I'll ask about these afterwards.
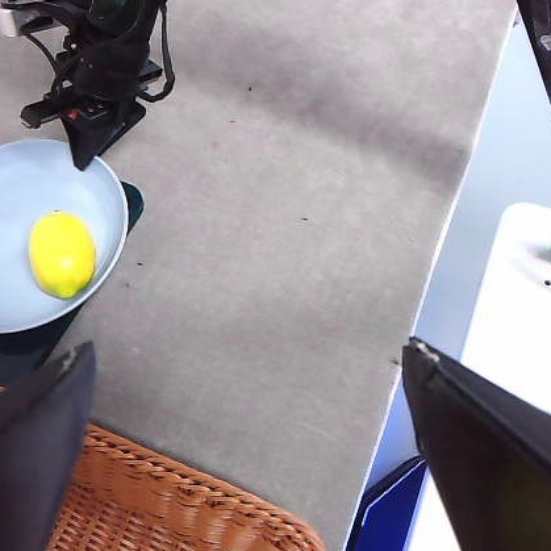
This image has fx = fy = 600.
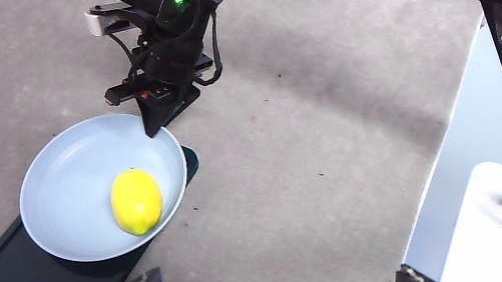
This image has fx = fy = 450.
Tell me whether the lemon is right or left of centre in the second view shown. left
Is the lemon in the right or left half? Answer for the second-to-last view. left
